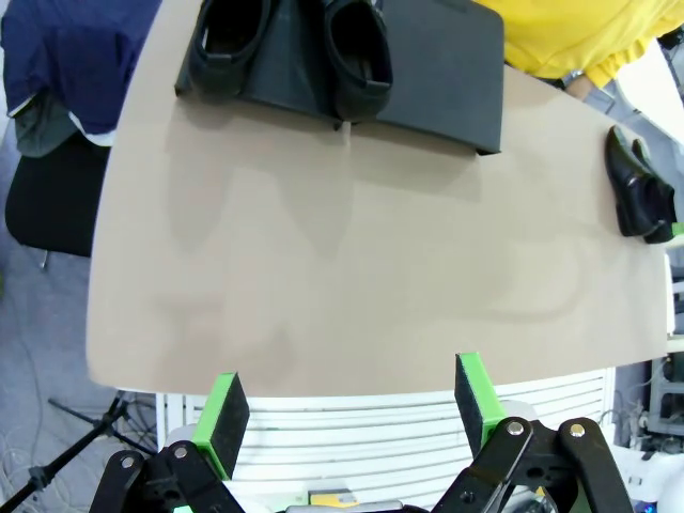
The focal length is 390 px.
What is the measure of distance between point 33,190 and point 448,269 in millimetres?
1016

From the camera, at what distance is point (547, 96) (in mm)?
682

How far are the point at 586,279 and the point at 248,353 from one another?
61.5cm

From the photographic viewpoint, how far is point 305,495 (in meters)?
0.565

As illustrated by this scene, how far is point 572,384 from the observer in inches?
30.53

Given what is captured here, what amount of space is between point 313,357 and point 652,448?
2.812 meters

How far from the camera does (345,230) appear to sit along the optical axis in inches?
19.86

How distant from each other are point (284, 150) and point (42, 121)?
0.836m

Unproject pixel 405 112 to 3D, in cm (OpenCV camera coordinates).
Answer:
(7.8, -19.7, 48.0)

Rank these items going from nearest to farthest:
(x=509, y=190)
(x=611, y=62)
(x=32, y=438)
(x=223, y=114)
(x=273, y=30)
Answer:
1. (x=273, y=30)
2. (x=223, y=114)
3. (x=509, y=190)
4. (x=611, y=62)
5. (x=32, y=438)

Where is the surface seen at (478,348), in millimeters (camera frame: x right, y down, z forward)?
(197, 128, 546)

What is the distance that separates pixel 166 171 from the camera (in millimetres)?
440

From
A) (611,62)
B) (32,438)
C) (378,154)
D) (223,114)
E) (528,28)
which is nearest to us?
(223,114)

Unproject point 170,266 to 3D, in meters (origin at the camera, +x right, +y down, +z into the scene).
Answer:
(-0.209, 0.004, 0.430)

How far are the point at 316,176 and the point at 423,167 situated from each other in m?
0.165

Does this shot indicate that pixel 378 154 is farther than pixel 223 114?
Yes

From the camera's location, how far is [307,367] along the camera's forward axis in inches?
18.35

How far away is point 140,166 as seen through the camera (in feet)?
1.410

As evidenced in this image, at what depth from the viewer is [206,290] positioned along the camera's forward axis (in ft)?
1.444

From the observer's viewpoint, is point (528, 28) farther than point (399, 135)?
Yes

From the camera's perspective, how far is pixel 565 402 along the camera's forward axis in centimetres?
76.3

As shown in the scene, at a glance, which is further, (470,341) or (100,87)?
(100,87)

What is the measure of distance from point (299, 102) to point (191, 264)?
235mm
